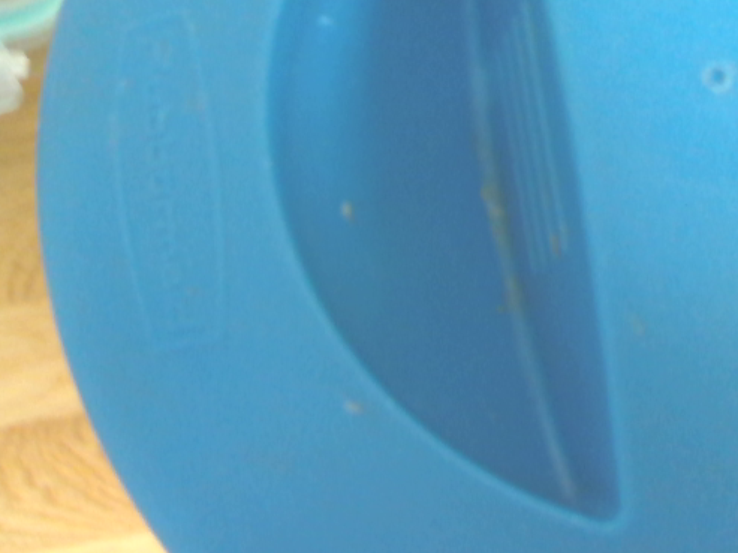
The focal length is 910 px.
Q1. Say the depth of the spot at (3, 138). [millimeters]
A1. The spot at (3, 138) sits about 393 mm away.

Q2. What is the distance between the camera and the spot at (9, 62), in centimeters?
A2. Depth: 35.1 cm.

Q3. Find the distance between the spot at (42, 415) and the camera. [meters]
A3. Maybe 0.365 m.

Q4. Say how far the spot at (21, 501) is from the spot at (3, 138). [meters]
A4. My estimate is 0.153 m.

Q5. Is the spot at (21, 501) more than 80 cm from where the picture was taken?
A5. No.

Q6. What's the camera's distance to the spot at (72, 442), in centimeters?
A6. About 36.3 cm from the camera.

